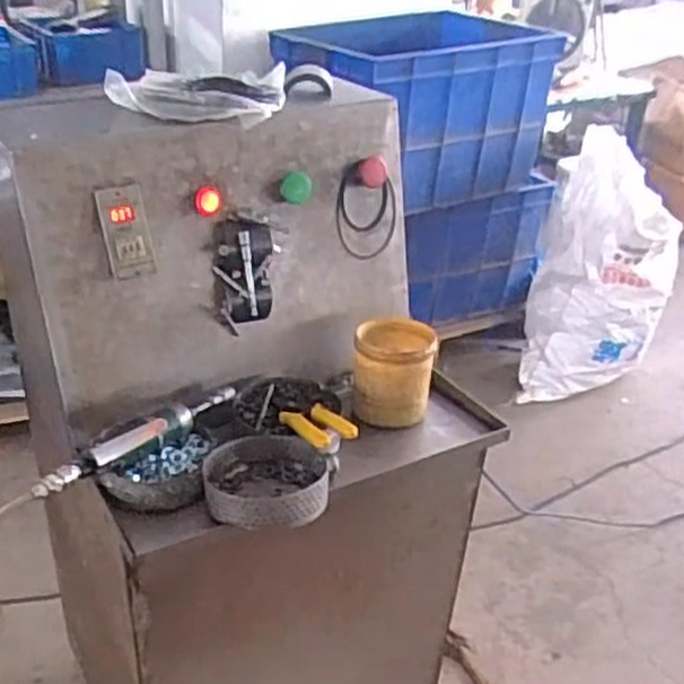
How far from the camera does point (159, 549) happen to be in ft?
2.62

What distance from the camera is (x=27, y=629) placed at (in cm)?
157.9

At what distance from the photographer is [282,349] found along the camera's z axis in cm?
107.8

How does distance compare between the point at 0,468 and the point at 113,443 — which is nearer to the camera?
the point at 113,443

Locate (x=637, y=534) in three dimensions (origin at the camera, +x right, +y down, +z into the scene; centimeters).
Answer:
(69.3, 46.4, 197.4)

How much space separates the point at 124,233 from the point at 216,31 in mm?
2024

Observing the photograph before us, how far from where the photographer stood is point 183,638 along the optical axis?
91.9 cm

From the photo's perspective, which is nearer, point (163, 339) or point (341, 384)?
point (163, 339)

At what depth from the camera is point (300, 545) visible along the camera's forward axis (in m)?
0.95

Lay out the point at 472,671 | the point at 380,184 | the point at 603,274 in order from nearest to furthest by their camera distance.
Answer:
the point at 380,184
the point at 472,671
the point at 603,274

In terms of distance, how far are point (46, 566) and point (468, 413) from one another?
1184mm

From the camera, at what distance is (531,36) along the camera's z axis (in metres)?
2.34

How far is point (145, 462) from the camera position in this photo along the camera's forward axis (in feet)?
2.88

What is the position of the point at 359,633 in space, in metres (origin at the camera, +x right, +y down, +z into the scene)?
(0.025, 0.426, 1.145)

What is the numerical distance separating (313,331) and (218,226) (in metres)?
0.20

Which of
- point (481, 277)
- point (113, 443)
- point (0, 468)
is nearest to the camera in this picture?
point (113, 443)

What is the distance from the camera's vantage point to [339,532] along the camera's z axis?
98.2cm

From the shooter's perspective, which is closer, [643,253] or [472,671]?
[472,671]

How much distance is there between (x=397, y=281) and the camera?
1.16 metres

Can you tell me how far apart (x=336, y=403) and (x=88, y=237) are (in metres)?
0.38

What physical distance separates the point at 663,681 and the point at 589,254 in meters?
1.12

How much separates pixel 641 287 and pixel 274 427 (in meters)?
1.65

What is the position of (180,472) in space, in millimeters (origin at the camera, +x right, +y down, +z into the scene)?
(-184, 148, 885)
